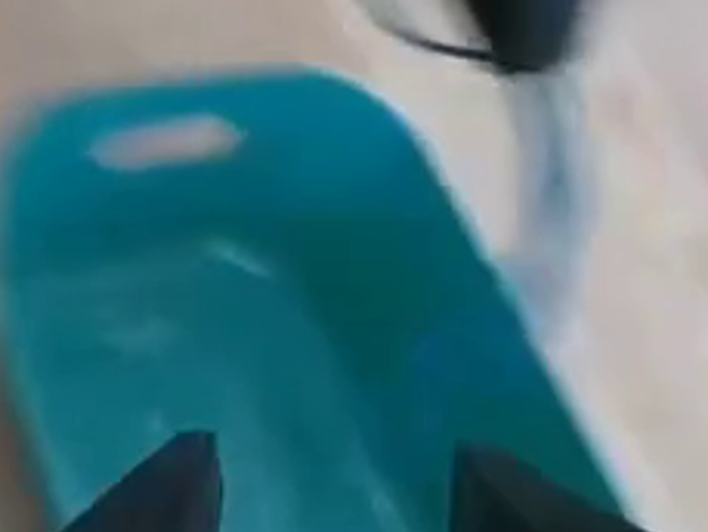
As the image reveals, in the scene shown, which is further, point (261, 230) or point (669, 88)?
point (669, 88)

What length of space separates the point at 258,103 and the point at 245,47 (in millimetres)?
92

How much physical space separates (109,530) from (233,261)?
188 millimetres

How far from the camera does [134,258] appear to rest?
0.247 m

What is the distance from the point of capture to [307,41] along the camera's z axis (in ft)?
1.084

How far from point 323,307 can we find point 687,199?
0.579 feet

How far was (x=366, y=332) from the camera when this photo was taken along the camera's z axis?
25.8 centimetres

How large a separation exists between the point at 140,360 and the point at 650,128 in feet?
0.776

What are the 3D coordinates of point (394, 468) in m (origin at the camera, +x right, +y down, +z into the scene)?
(0.009, 0.051, 0.251)

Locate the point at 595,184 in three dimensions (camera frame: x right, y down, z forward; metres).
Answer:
(0.082, -0.028, 0.361)

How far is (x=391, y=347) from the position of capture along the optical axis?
0.253 metres

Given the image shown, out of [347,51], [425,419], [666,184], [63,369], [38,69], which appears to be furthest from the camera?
[666,184]

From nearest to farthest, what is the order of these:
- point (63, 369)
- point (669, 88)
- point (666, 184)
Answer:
point (63, 369) → point (666, 184) → point (669, 88)

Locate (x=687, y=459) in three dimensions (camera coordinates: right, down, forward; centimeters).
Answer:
(10.0, 5.9, 31.3)

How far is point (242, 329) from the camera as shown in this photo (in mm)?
256

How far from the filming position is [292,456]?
0.245 meters

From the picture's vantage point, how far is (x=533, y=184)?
345 mm

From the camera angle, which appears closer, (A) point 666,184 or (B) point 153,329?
(B) point 153,329

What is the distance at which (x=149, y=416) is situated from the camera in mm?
232

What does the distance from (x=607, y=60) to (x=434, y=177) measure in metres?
0.197

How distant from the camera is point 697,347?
0.341m

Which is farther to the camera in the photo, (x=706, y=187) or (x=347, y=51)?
(x=706, y=187)

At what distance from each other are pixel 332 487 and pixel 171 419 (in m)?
0.043
